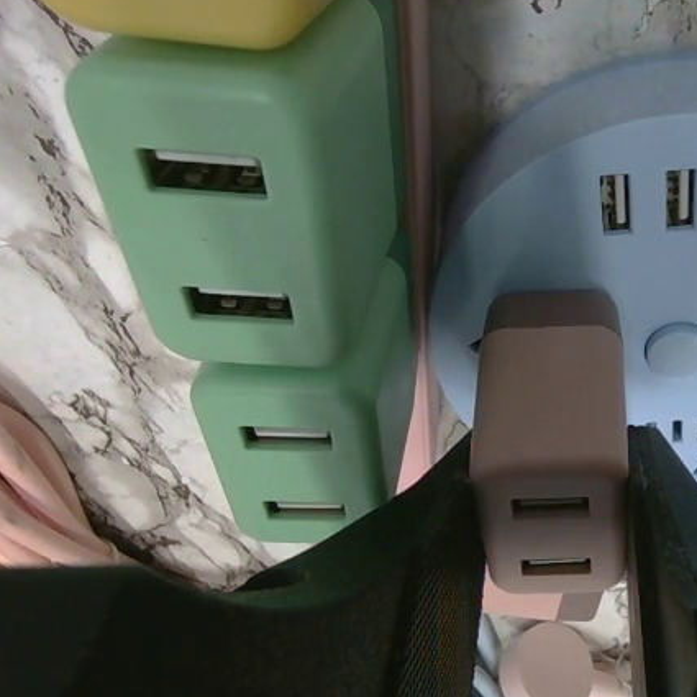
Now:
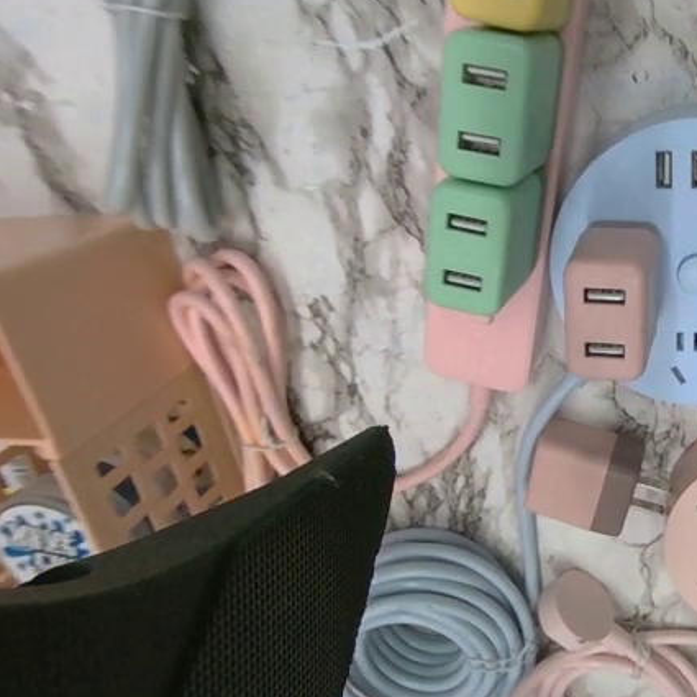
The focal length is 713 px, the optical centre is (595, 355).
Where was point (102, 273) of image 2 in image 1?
out of view
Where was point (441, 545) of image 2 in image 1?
hidden
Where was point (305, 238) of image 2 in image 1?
[19, 319]
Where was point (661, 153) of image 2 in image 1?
[611, 177]
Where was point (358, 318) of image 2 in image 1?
[155, 411]
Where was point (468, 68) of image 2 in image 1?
[150, 152]
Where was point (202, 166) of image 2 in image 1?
out of view
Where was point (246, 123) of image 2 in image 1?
out of view
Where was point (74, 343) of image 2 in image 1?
out of view
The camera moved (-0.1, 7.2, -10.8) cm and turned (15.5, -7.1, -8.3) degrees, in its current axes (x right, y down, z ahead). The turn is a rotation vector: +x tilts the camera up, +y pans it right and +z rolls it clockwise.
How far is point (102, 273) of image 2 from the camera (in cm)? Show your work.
In image 1: out of view, so can't triangulate
Depth ≈ 27.9 cm
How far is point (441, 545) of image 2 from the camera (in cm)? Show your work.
In image 1: hidden, so can't triangulate
Depth ≈ 34.2 cm
